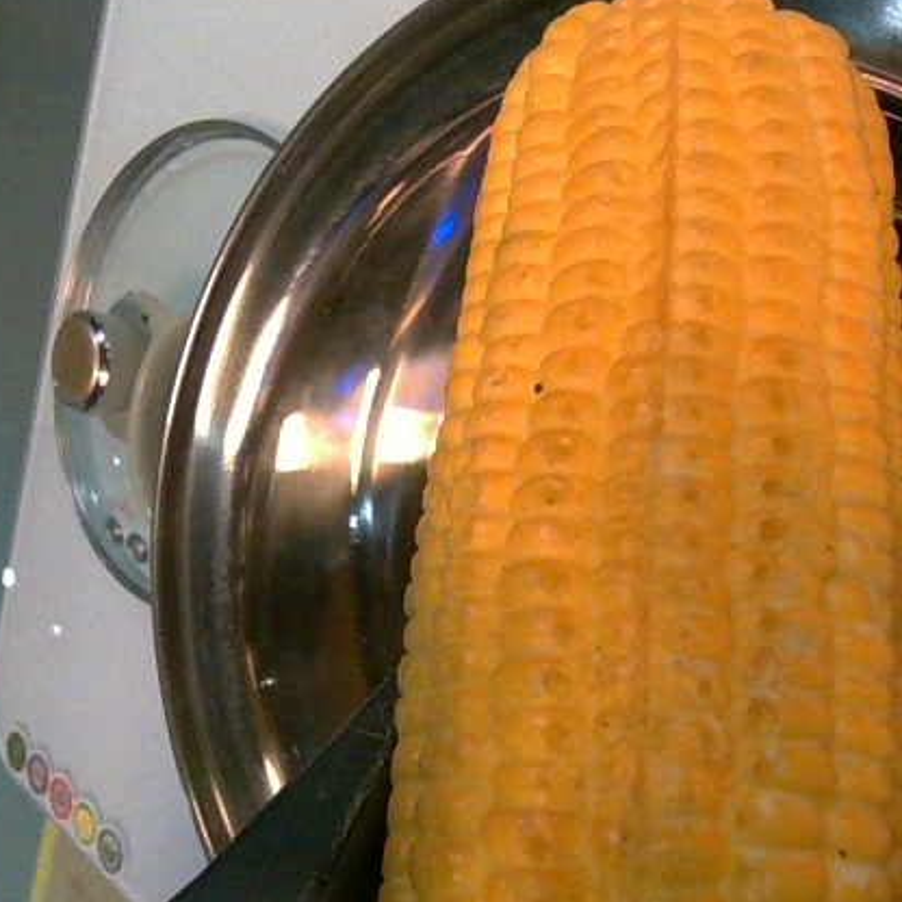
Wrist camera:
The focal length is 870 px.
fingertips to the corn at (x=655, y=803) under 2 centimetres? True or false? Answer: False
